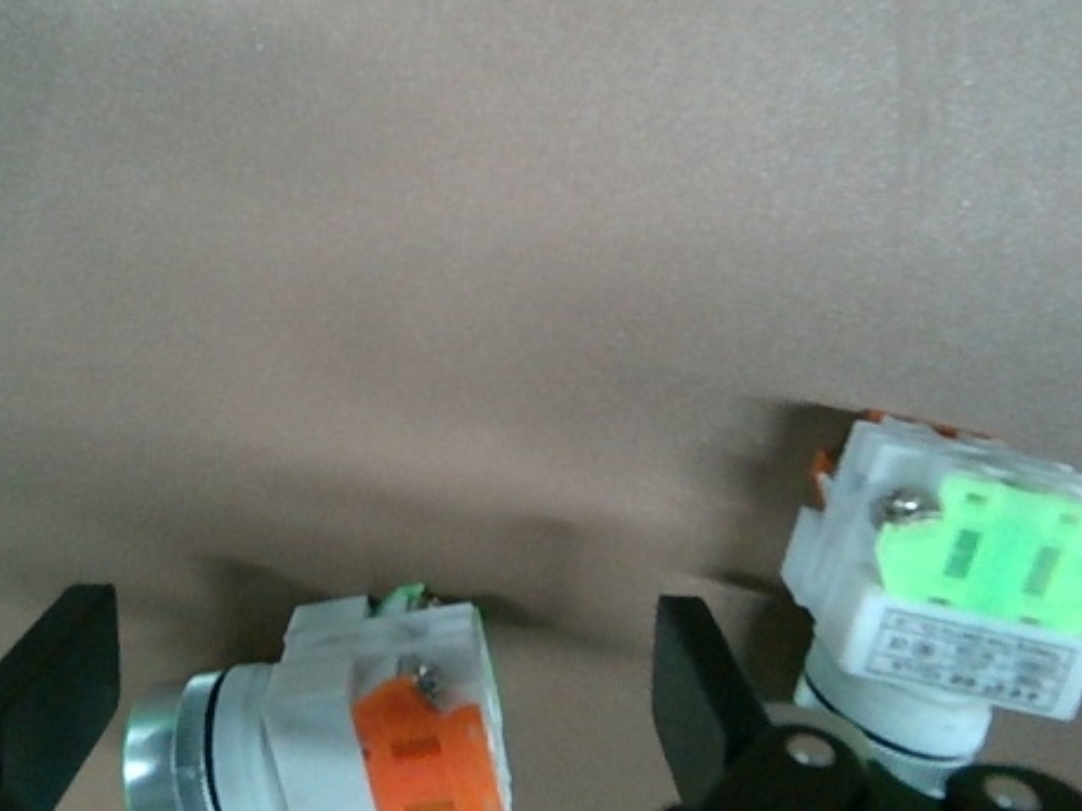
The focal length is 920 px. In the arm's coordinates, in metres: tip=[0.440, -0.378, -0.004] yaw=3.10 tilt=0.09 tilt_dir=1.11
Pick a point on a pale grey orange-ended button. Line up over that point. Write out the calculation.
Pale grey orange-ended button: at (357, 755)
Spot straight below the gripper: (388, 650)
Error right in the image ~ -0.003 m
Error up in the image ~ -0.005 m
Image right, in the arm's axes = (cos(yaw), sin(yaw)) = (cos(3.10), sin(3.10)) = (-0.999, 0.042)
Image up, in the arm's axes = (-sin(yaw), cos(yaw)) = (-0.042, -0.999)
Move = error right * image right + error up * image up = -0.003 * (-0.999, 0.042) + (-0.005) * (-0.042, -0.999) = (0.003, 0.005) m
Goal = tip + move = (0.440, -0.378) + (0.003, 0.005) = (0.443, -0.373) m
Distance to move = sqrt(0.003**2 + 0.005**2) = 0.006 m
Lined up before the move (within 0.02 m)? 0.006 < 0.02, so yes
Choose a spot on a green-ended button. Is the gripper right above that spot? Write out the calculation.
Green-ended button: at (970, 581)
Spot straight below the gripper: (388, 650)
Error right in the image ~ 0.089 m
Error up in the image ~ 0.026 m
Image right, in the arm's axes = (cos(yaw), sin(yaw)) = (cos(3.10), sin(3.10)) = (-0.999, 0.042)
Image up, in the arm's axes = (-sin(yaw), cos(yaw)) = (-0.042, -0.999)
Move = error right * image right + error up * image up = 0.089 * (-0.999, 0.042) + 0.026 * (-0.042, -0.999) = (-0.090, -0.022) m
Goal = tip + move = (0.440, -0.378) + (-0.090, -0.022) = (0.350, -0.400) m
Distance to move = sqrt((-0.090)**2 + (-0.022)**2) = 0.093 m
Lined up (within 0.02 m)? 0.093 >= 0.02, so no
